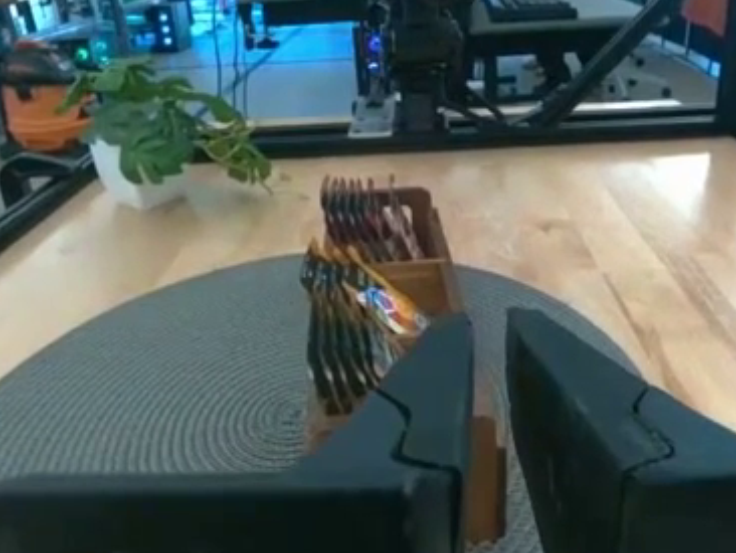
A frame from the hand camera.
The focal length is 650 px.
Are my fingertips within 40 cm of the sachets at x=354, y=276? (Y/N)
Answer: Y
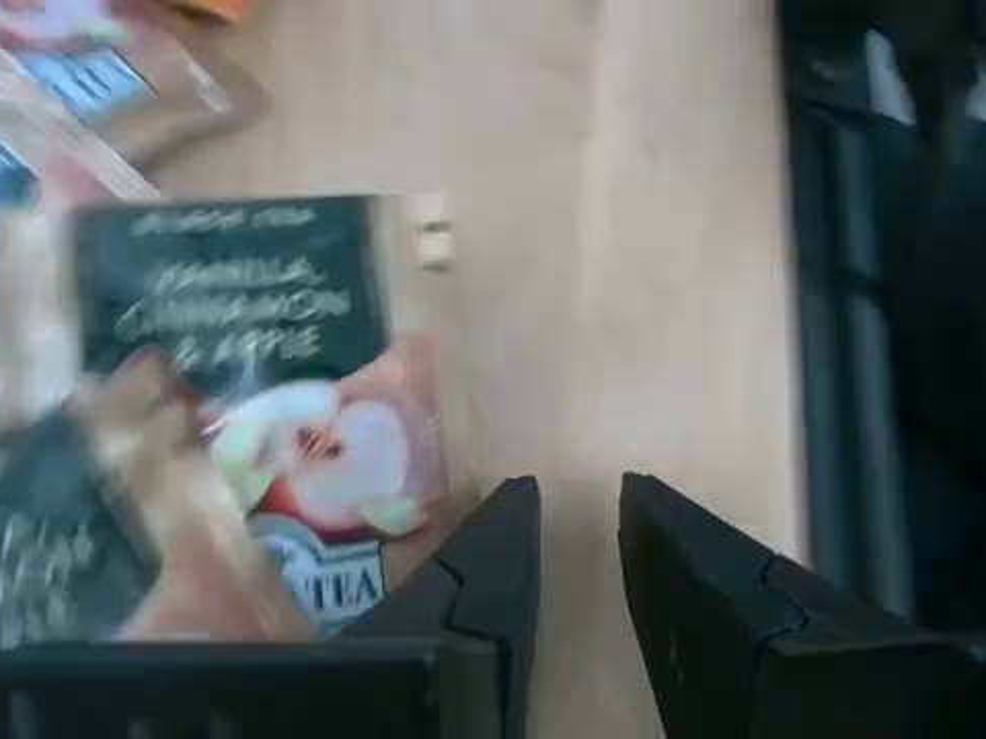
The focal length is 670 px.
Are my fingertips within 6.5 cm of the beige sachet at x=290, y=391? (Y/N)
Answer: Y
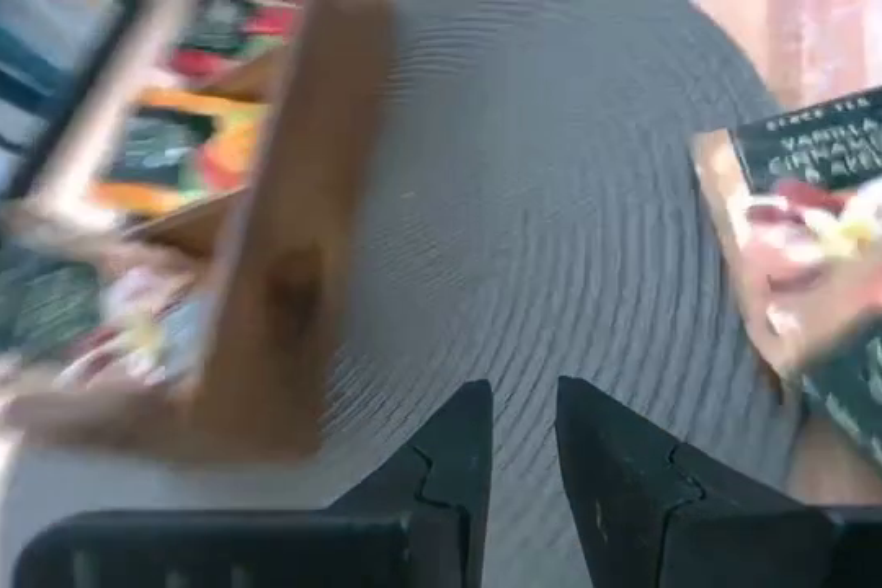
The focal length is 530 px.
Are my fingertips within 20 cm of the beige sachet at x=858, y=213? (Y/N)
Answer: Y
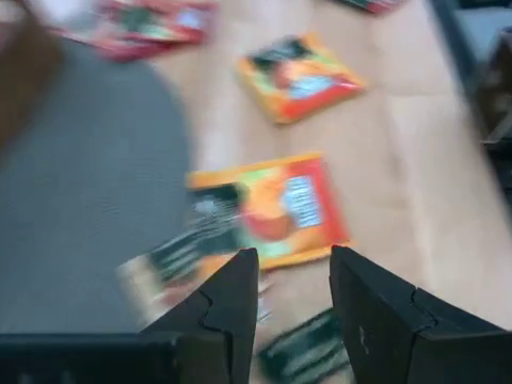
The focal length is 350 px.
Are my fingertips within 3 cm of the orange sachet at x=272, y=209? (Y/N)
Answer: N
